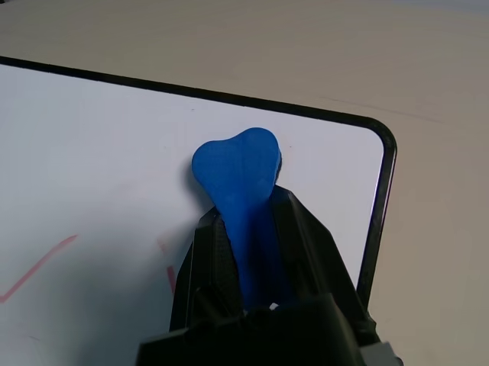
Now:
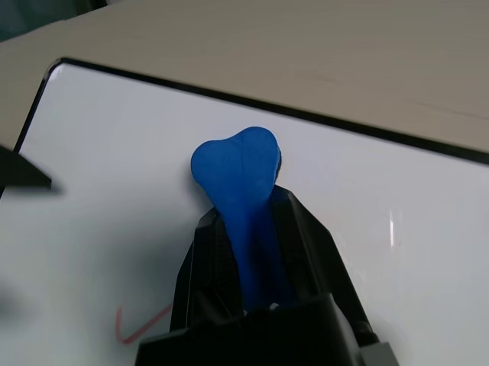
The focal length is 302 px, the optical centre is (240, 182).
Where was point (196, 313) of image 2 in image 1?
on the gripper
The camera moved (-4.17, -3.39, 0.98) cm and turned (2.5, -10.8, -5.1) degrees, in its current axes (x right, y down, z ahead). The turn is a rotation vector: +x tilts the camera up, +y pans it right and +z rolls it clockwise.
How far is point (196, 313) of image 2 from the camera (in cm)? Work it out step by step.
Same point in image 1: it moves with the camera, so can't triangulate
Estimated depth ~ 8.1 cm
